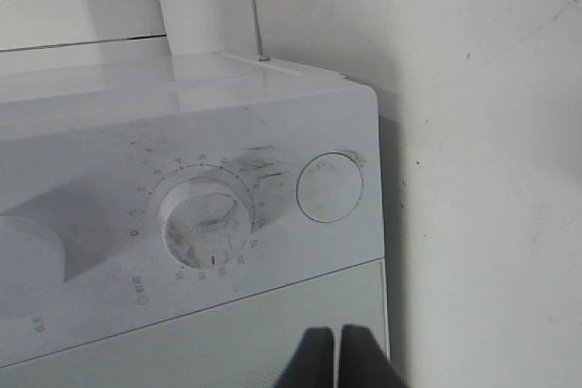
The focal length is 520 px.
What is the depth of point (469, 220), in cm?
23.1
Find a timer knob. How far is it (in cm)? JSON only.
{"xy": [204, 219], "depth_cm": 21.7}
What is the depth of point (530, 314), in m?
0.207
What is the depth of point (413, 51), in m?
0.243
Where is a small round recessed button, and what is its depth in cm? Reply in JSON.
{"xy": [330, 187], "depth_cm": 25.3}
